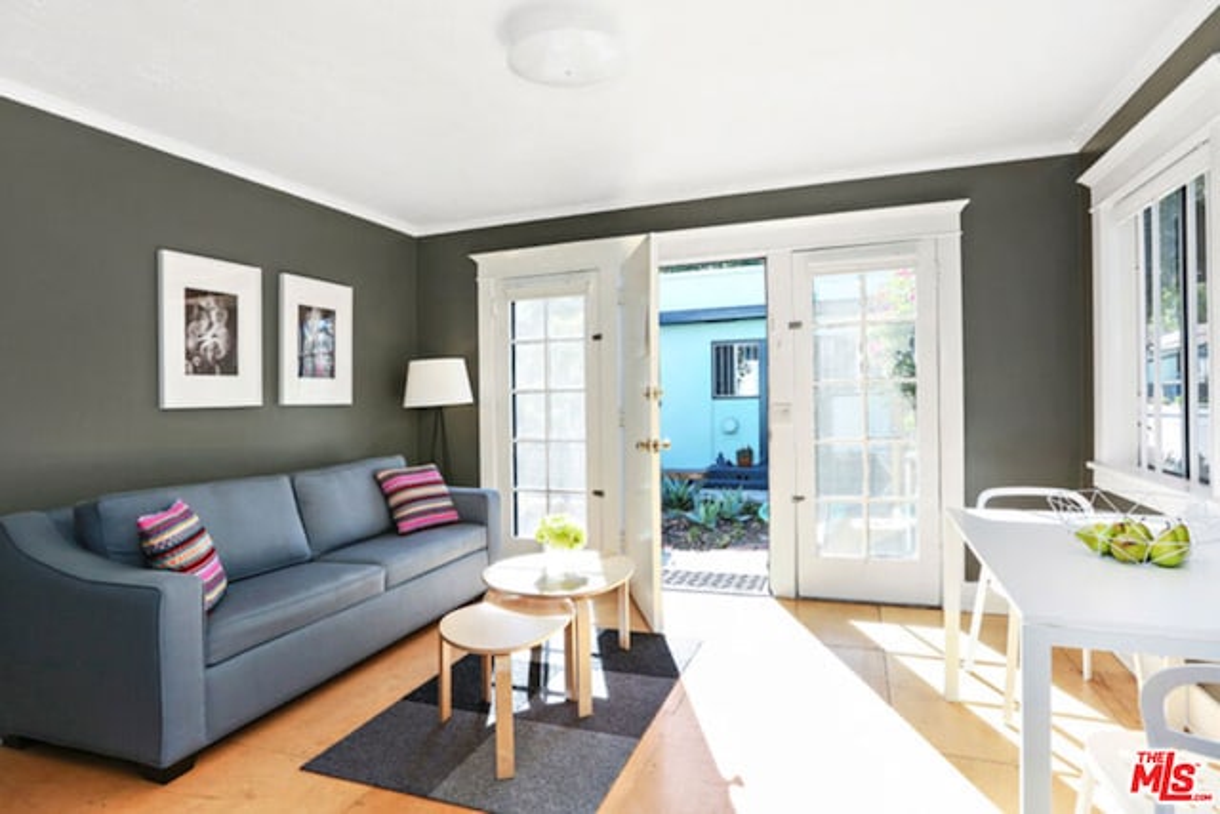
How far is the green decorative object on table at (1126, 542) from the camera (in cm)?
169.1
